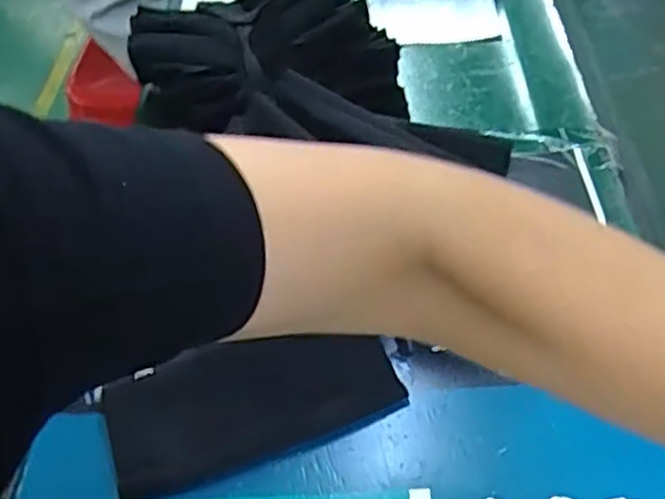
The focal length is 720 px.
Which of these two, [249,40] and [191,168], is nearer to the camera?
[191,168]

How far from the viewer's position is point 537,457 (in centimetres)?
40.2

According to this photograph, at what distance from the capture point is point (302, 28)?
0.53 metres

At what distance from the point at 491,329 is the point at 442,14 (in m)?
0.52

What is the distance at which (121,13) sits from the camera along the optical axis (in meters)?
0.97

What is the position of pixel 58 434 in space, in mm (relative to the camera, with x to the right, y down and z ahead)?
(-161, 109, 434)

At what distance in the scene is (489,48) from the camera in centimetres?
65.2

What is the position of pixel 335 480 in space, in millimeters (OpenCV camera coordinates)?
(2, 128, 406)

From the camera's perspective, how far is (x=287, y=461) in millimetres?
416

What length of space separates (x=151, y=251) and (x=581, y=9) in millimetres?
611

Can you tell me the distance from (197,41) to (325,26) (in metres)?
0.10

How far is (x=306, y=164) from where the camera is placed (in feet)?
0.86

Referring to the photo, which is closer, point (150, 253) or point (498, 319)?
point (150, 253)

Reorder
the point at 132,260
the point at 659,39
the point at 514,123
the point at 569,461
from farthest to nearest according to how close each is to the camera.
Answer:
the point at 659,39 → the point at 514,123 → the point at 569,461 → the point at 132,260

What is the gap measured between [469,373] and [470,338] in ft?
0.57

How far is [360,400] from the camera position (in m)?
0.43

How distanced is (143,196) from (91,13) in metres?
0.86

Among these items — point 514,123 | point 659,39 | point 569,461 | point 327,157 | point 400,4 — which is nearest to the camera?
point 327,157

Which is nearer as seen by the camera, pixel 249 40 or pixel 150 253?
pixel 150 253

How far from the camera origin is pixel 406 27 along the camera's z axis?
0.73 m

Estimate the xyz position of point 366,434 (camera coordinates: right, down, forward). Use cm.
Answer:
(2.0, 10.8, 42.4)

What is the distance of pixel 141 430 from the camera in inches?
17.24

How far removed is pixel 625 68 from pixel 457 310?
45.7 centimetres
